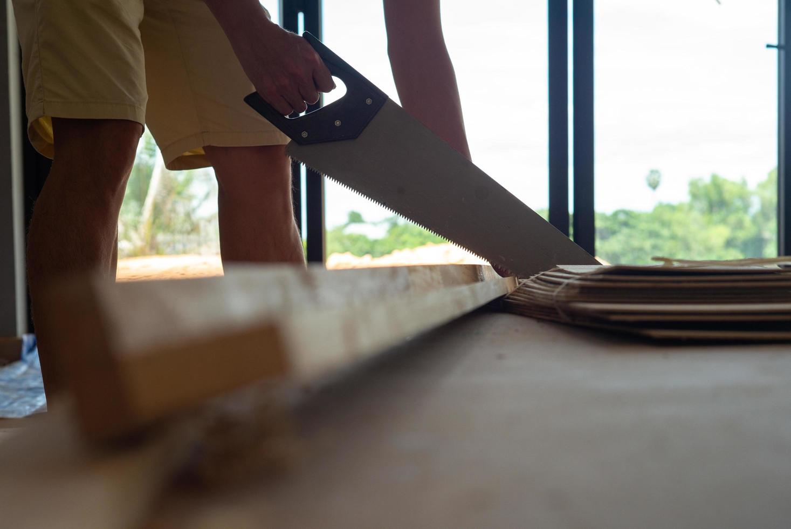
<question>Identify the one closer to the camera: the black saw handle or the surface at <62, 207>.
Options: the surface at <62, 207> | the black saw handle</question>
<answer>the surface at <62, 207></answer>
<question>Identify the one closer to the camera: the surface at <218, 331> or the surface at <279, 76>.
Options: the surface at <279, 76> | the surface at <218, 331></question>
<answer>the surface at <218, 331></answer>
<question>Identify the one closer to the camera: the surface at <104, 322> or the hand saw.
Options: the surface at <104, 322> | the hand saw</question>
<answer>the surface at <104, 322></answer>
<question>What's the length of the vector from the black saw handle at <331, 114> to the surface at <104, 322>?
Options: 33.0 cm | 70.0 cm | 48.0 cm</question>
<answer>70.0 cm</answer>
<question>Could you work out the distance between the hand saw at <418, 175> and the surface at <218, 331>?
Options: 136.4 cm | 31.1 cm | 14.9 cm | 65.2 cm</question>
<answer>65.2 cm</answer>
